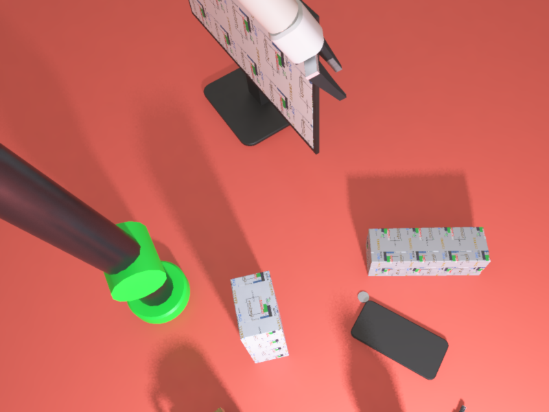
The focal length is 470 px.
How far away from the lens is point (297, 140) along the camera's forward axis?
1.047 m

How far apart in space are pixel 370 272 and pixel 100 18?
3.357 feet

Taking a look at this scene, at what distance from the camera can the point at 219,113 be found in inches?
42.97

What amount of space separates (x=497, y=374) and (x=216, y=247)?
1.801 feet

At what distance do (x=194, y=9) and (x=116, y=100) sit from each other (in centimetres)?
29.0

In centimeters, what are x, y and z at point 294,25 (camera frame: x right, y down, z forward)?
(2.3, -20.4, 52.8)

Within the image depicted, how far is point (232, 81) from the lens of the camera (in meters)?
1.136

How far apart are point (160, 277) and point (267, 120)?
0.479 m

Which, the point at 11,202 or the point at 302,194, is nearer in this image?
the point at 11,202

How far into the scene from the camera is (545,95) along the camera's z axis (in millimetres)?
1051

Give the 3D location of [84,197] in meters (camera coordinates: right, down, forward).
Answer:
(-0.415, -0.019, 1.021)

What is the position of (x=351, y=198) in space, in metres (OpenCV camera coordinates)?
(0.157, -0.015, 0.965)

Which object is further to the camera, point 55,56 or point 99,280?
point 55,56

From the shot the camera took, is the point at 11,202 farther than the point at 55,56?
No

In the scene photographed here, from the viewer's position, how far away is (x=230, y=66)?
1173mm

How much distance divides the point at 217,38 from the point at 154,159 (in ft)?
1.024

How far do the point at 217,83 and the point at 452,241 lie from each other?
65.6cm

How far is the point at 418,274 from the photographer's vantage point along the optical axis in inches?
34.13

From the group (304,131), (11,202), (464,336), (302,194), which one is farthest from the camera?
(302,194)

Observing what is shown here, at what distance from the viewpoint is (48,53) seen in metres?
1.252

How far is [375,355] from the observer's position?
0.812 metres

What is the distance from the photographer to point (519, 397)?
2.501ft

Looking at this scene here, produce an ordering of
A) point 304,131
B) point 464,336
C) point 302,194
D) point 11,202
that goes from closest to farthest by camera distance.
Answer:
point 11,202 < point 464,336 < point 304,131 < point 302,194
